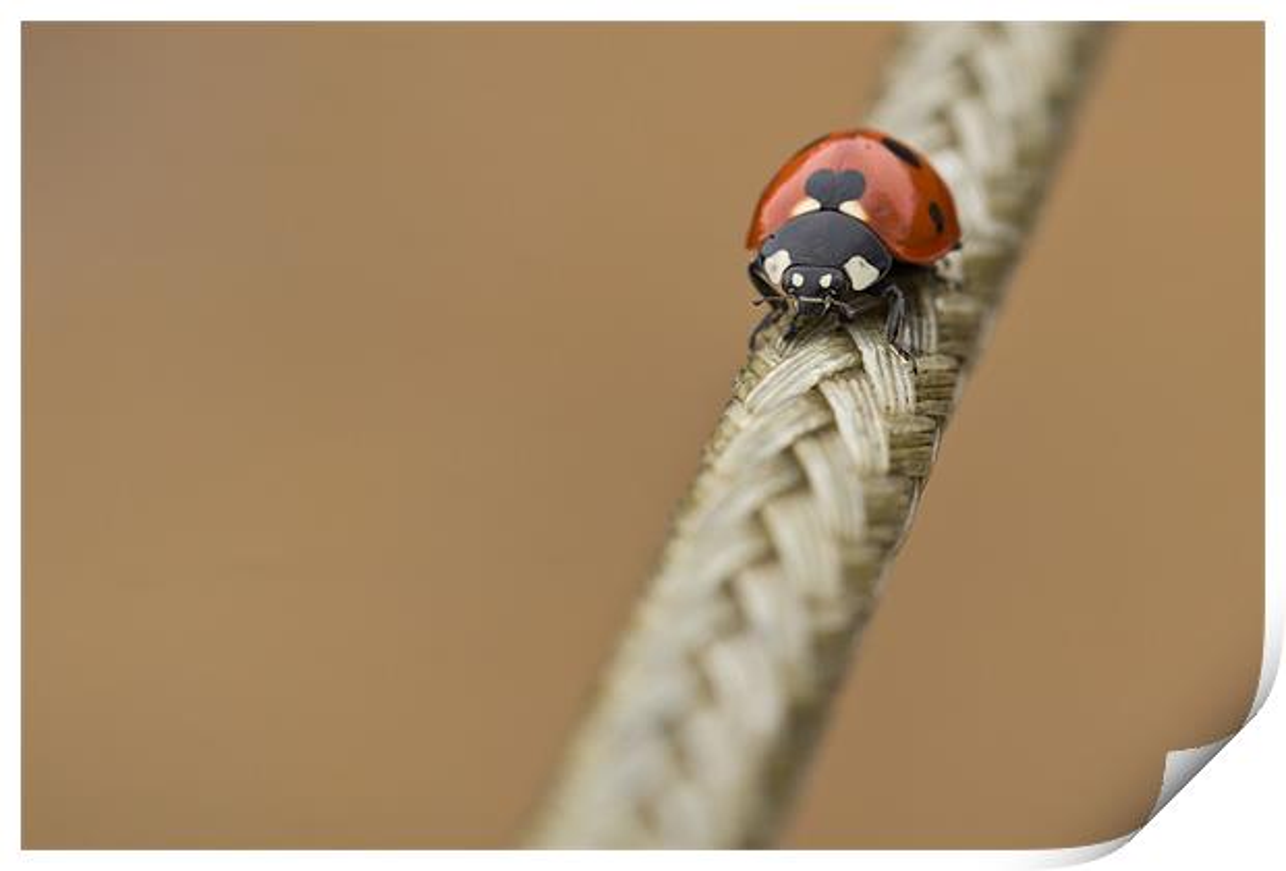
width of the braided rope at 814,480 (mm)? Format: JSON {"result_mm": 5}
Camera distance of the braided rope at 814,480 (mm)? Format: JSON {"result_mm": 53}
Let me check the distance from the ladybird at 849,231 to the braided rope at 814,480. Report lengths in mm. Format: JSON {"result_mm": 16}
